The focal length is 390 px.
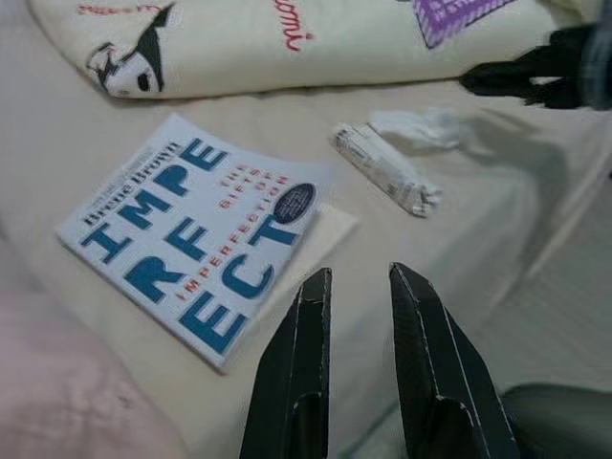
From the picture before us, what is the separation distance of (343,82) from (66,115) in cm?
32.7

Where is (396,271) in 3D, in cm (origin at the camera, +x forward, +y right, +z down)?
(10.3, 2.2, 1.1)

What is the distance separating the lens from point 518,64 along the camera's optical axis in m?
0.325

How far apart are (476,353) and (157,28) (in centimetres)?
47.9

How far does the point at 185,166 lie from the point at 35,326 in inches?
6.83

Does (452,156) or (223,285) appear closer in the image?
(223,285)

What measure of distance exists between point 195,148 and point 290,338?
0.278 m

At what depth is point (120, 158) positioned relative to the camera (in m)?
0.380

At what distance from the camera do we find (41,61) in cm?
55.1

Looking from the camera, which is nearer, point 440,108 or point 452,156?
point 452,156

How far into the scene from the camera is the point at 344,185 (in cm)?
34.3

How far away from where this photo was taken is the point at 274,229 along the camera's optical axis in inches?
9.94

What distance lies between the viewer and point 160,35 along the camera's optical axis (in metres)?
0.430

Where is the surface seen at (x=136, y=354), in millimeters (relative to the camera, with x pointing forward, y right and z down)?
(223, -101, 72)

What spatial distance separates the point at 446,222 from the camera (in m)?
0.314

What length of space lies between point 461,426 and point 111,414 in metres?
0.154

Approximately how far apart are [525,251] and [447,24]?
0.919 feet

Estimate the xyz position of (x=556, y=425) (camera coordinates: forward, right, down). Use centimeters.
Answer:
(29.7, 18.5, 14.9)

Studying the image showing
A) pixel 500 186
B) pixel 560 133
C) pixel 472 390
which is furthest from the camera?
pixel 560 133

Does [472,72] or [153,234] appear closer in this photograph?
[153,234]

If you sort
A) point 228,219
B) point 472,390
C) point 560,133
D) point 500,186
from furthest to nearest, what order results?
point 560,133 > point 500,186 > point 228,219 > point 472,390

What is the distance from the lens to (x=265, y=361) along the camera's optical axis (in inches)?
3.02

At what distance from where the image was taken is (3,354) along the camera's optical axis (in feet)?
0.497
